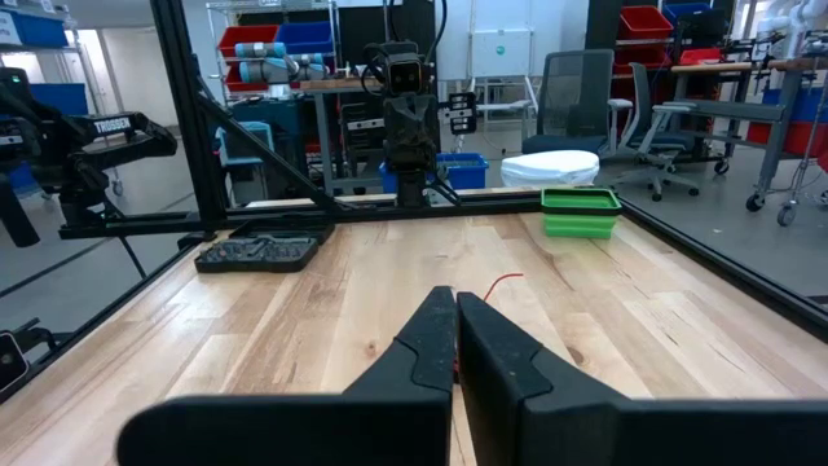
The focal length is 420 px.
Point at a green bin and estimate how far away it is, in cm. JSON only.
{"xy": [582, 211], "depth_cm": 61.6}
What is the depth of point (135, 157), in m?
0.80
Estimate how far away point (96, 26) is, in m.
3.87
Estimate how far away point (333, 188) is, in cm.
268.4
